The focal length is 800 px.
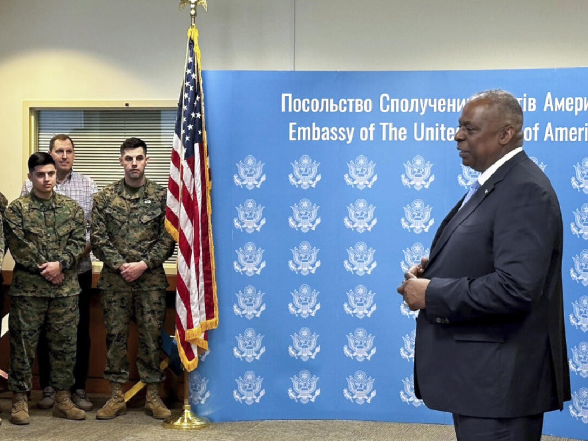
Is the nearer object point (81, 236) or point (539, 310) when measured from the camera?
point (539, 310)

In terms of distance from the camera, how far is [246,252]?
185 inches

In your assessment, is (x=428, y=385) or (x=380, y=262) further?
(x=380, y=262)

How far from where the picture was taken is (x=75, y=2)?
19.9ft

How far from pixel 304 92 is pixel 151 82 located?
1.78 m

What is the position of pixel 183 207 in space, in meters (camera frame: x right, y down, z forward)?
(-0.63, -0.07, 4.54)

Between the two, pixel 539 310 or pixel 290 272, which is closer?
pixel 539 310

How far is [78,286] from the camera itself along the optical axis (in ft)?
16.3

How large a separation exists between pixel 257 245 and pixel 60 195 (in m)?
1.32

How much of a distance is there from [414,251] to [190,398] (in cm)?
158

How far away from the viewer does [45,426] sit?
468cm

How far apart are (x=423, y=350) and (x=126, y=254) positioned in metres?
2.97

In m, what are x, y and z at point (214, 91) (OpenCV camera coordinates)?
(-0.47, -0.75, 4.63)

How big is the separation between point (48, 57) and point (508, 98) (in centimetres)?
468

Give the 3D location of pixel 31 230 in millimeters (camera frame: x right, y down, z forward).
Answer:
(-1587, 62, 4794)

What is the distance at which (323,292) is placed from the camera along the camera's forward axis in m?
4.70

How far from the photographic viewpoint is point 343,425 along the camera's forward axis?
15.2 ft

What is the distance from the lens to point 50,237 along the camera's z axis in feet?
15.8

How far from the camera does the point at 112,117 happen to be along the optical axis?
6.10m

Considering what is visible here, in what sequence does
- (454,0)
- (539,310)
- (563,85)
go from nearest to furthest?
(539,310) → (563,85) → (454,0)

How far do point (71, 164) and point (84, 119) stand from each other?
806 millimetres

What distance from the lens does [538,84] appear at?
14.5ft

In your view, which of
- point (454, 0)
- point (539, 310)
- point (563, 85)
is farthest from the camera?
point (454, 0)
